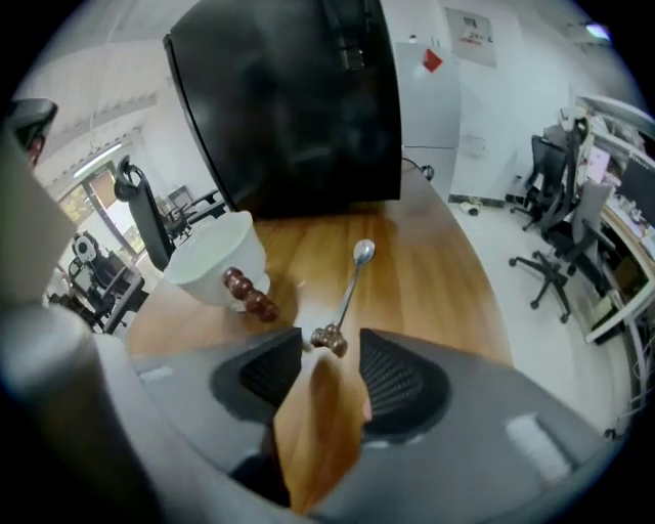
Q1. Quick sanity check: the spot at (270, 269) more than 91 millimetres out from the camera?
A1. yes

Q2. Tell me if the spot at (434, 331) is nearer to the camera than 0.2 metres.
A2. yes

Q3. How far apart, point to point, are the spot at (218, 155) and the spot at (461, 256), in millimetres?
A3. 426 millimetres

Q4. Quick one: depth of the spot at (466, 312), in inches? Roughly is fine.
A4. 4 inches

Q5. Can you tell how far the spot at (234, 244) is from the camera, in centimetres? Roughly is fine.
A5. 11 centimetres

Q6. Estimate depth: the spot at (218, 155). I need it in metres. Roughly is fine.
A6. 0.22 metres

